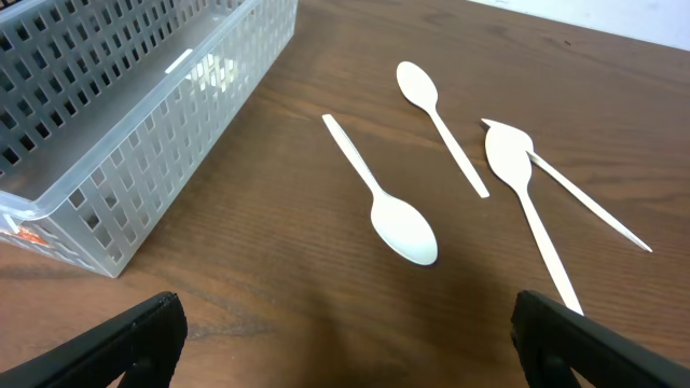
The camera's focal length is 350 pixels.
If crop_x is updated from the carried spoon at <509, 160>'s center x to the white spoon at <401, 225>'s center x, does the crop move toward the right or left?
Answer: Left
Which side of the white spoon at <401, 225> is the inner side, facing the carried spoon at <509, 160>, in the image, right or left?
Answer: Right
